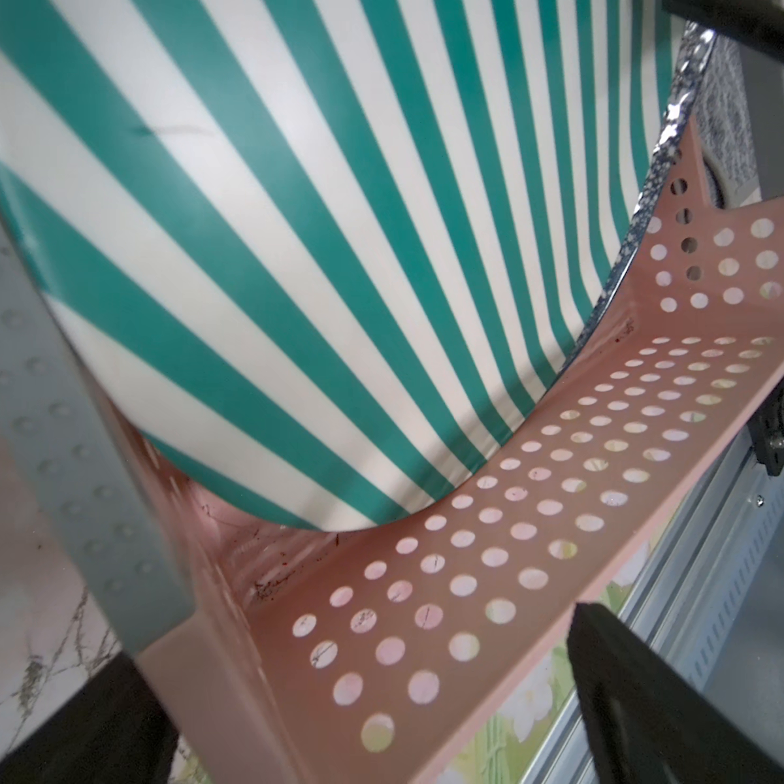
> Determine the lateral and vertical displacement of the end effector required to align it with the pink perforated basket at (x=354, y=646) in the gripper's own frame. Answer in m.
left by 0.008, then down by 0.035
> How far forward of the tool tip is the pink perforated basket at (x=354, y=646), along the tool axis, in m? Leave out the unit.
0.020
